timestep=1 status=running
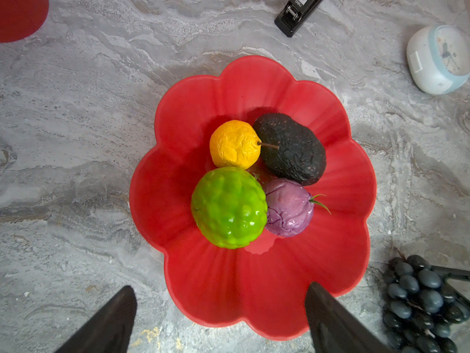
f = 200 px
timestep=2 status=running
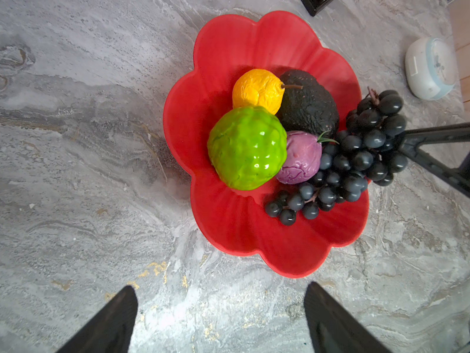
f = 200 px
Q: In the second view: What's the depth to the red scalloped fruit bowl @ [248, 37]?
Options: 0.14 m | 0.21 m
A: 0.21 m
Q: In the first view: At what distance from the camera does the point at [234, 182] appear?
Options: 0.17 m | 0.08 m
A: 0.17 m
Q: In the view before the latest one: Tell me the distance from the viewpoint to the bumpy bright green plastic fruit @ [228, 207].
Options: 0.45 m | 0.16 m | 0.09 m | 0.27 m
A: 0.16 m
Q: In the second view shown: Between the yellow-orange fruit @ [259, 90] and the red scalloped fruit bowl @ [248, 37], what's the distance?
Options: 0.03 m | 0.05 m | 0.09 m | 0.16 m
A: 0.05 m
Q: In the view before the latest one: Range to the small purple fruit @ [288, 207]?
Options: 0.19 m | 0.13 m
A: 0.19 m
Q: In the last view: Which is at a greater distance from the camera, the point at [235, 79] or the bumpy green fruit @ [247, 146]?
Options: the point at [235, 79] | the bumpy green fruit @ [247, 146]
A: the point at [235, 79]
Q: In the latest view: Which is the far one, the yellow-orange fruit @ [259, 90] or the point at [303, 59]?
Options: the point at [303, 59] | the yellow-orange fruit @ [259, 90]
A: the point at [303, 59]
